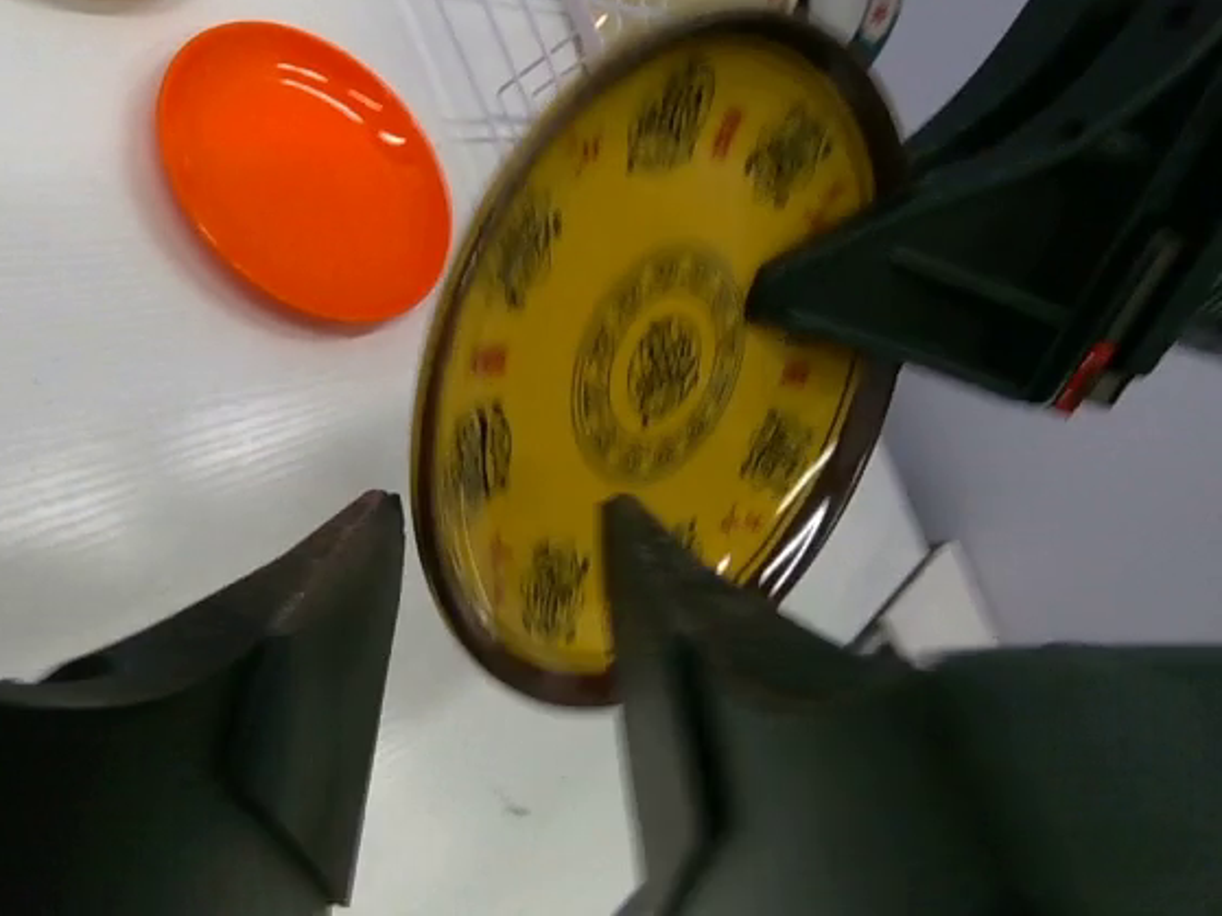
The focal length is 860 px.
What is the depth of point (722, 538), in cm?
21.9
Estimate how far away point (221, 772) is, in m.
0.071
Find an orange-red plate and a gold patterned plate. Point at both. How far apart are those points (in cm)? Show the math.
Orange-red plate: at (300, 167), depth ≈ 39.7 cm
Gold patterned plate: at (597, 368), depth ≈ 18.0 cm
Gap in the image plane ≈ 15.9 cm
Depth gap = 39.7 − 18.0 = 21.7 cm
Straight-line distance = √(gap in the image plane² + depth gap²) = √(15.9² + 21.7²) = 26.9 cm
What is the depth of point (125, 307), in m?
0.322
